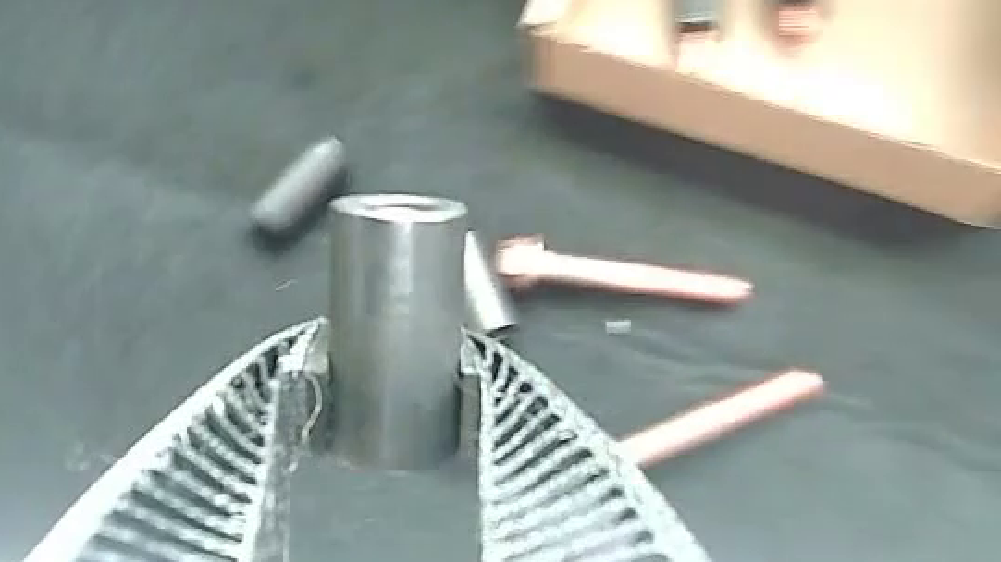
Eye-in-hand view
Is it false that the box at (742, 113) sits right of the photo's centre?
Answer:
No.
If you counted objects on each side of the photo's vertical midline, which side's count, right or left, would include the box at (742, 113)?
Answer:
Right.
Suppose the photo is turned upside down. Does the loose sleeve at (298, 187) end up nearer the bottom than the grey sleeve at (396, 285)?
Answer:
Yes.
